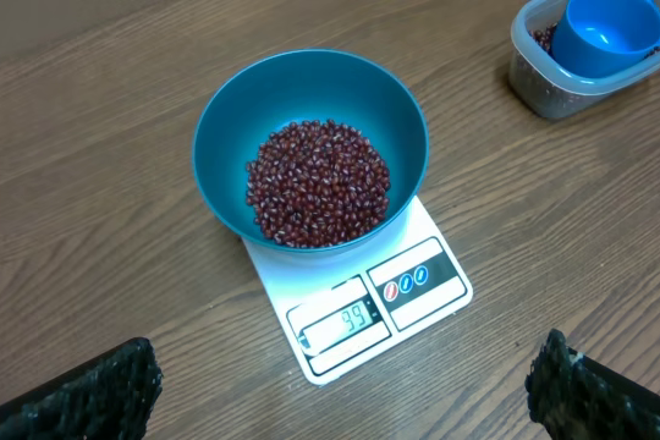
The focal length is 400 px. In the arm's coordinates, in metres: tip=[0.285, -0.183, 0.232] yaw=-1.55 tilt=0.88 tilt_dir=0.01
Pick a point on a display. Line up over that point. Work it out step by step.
Display: at (348, 319)
Where the gripper would land: (347, 388)
Offset right in the image: about 0.001 m
Offset up in the image: about 0.052 m
Image right, in the arm's axes = (cos(yaw), sin(yaw)) = (cos(-1.55), sin(-1.55)) = (0.021, -1.000)
Image up, in the arm's axes = (-sin(yaw), cos(yaw)) = (1.000, 0.021)
Move = offset right * image right + offset up * image up = 0.001 * (0.021, -1.000) + 0.052 * (1.000, 0.021) = (0.052, 0.000) m
Target = tip + move = (0.285, -0.183) + (0.052, 0.000) = (0.337, -0.183) m
Length of the move = sqrt(0.052^2 + 0.000^2) = 0.052 m
Lined up to begin with (within 0.02 m)? 0.052 >= 0.02, so no
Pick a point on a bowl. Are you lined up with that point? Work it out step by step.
Bowl: at (311, 84)
Where the gripper would land: (347, 388)
Offset right in the image: about -0.033 m
Offset up in the image: about 0.238 m
Image right, in the arm's axes = (cos(yaw), sin(yaw)) = (cos(-1.55), sin(-1.55)) = (0.021, -1.000)
Image up, in the arm's axes = (-sin(yaw), cos(yaw)) = (1.000, 0.021)
Move = offset right * image right + offset up * image up = -0.033 * (0.021, -1.000) + 0.238 * (1.000, 0.021) = (0.237, 0.038) m
Target = tip + move = (0.285, -0.183) + (0.237, 0.038) = (0.522, -0.145) m
Length of the move = sqrt(0.237^2 + 0.038^2) = 0.240 m
Lined up (within 0.02 m)? 0.240 >= 0.02, so no
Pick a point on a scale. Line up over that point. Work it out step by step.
Scale: at (357, 297)
Where the gripper would land: (347, 388)
Offset right in the image: about 0.007 m
Offset up in the image: about 0.069 m
Image right, in the arm's axes = (cos(yaw), sin(yaw)) = (cos(-1.55), sin(-1.55)) = (0.021, -1.000)
Image up, in the arm's axes = (-sin(yaw), cos(yaw)) = (1.000, 0.021)
Move = offset right * image right + offset up * image up = 0.007 * (0.021, -1.000) + 0.069 * (1.000, 0.021) = (0.069, -0.006) m
Target = tip + move = (0.285, -0.183) + (0.069, -0.006) = (0.354, -0.189) m
Length of the move = sqrt(0.069^2 + (-0.006)^2) = 0.069 m
Lined up to begin with (within 0.02 m)? 0.069 >= 0.02, so no
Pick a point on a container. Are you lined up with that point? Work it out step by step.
Container: at (555, 92)
Where the gripper would land: (347, 388)
Offset right in the image: about 0.191 m
Offset up in the image: about 0.254 m
Image right, in the arm's axes = (cos(yaw), sin(yaw)) = (cos(-1.55), sin(-1.55)) = (0.021, -1.000)
Image up, in the arm's axes = (-sin(yaw), cos(yaw)) = (1.000, 0.021)
Move = offset right * image right + offset up * image up = 0.191 * (0.021, -1.000) + 0.254 * (1.000, 0.021) = (0.258, -0.186) m
Target = tip + move = (0.285, -0.183) + (0.258, -0.186) = (0.543, -0.369) m
Length of the move = sqrt(0.258^2 + (-0.186)^2) = 0.318 m
Lined up (within 0.02 m)? 0.318 >= 0.02, so no
